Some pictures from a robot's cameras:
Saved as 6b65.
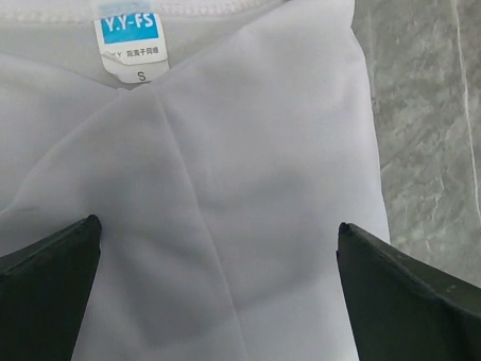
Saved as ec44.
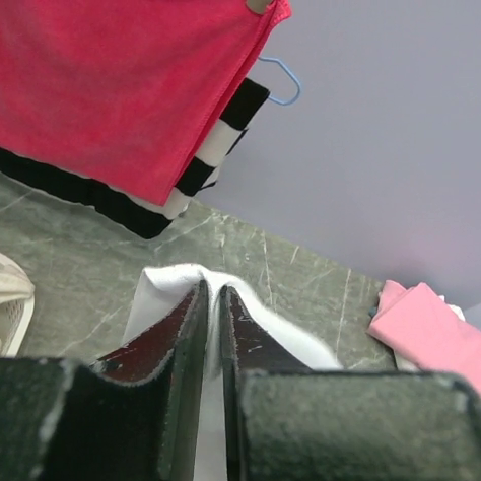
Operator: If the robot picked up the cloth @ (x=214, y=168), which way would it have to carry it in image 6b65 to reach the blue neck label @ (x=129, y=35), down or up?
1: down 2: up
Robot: 2
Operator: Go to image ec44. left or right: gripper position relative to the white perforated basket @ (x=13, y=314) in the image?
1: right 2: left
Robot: 1
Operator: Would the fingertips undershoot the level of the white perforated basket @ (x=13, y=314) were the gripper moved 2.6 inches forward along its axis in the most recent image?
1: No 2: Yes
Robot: 2
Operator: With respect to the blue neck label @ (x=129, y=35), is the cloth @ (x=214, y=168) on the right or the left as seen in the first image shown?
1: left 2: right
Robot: 2
